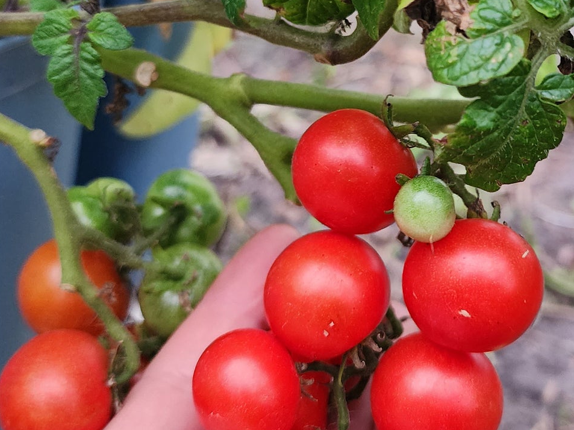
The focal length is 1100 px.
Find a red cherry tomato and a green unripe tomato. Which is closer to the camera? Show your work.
Red cherry tomato: pixel (435, 401), depth: about 19.1 cm
Green unripe tomato: pixel (176, 285), depth: about 23.1 cm
Depths: 19.1 < 23.1
Closer to the camera: red cherry tomato
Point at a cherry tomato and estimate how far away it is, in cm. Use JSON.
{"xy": [473, 286], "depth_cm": 18.2}
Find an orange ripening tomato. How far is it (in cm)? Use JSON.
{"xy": [64, 300], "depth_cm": 21.9}
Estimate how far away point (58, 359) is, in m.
0.207
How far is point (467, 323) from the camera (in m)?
0.183
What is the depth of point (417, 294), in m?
0.187
